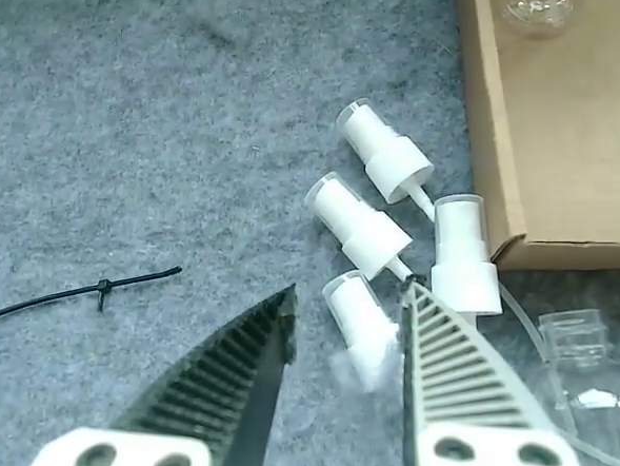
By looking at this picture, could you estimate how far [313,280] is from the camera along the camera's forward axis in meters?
0.192

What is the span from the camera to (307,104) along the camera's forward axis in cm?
21.7

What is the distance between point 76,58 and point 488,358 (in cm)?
24.3

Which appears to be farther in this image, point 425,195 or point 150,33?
point 150,33

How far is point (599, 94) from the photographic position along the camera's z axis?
19.7cm

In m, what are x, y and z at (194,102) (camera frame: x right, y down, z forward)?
(-0.055, -0.062, 0.226)

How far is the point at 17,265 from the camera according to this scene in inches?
8.42

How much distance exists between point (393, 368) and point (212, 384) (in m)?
0.085

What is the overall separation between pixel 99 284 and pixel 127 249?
1.9 centimetres

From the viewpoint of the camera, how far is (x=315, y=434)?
0.175 meters

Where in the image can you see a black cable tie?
(100,289)

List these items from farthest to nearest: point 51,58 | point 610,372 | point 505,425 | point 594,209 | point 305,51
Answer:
point 51,58
point 305,51
point 594,209
point 610,372
point 505,425

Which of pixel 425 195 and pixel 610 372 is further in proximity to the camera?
pixel 425 195

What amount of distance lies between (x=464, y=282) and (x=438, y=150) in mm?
67

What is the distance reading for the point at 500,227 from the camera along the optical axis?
0.153m

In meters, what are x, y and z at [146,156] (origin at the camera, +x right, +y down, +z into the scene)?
(-0.076, -0.035, 0.221)

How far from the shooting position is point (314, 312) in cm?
18.8

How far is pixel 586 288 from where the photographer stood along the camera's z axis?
176 millimetres
